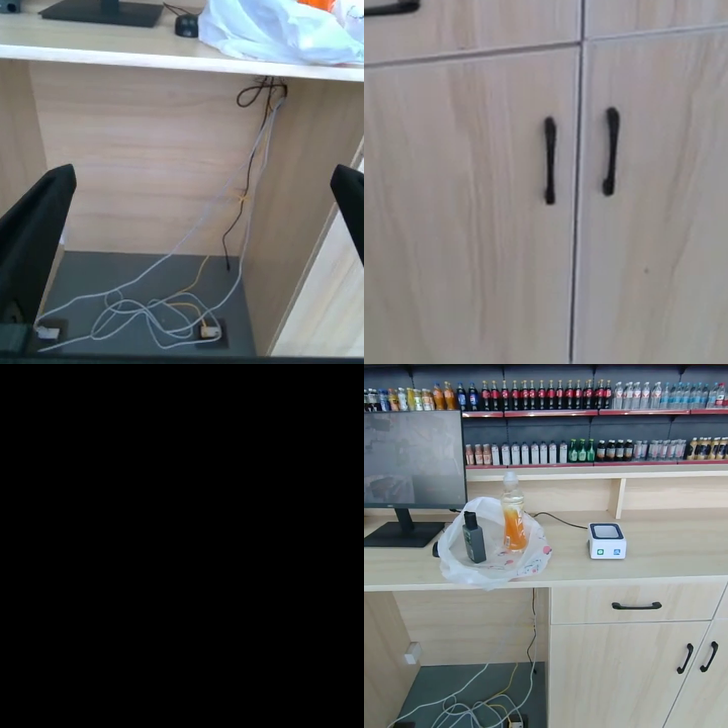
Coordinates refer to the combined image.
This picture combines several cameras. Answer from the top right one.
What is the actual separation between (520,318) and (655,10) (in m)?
0.478

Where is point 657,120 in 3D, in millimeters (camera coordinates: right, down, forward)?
(114, -64, 589)

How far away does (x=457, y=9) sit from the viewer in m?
0.454

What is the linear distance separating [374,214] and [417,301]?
0.573ft

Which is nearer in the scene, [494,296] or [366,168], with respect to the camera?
[366,168]

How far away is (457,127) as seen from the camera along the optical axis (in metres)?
0.542

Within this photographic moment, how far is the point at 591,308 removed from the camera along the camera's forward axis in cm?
80.9

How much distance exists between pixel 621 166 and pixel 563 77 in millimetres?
142

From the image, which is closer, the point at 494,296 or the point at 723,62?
the point at 723,62

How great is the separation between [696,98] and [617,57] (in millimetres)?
106

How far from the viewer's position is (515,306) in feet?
2.538

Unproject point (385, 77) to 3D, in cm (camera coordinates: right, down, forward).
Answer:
(-14.5, -9.4, 48.9)

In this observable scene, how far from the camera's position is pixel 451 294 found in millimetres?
727

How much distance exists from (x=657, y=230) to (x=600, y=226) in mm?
74

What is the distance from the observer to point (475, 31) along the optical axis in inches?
18.67

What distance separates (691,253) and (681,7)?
36.5cm

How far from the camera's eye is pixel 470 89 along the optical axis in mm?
516

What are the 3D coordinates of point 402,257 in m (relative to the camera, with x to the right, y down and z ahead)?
(-0.170, 0.089, 0.655)

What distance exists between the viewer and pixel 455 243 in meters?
0.655

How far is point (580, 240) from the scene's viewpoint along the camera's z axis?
0.699 metres
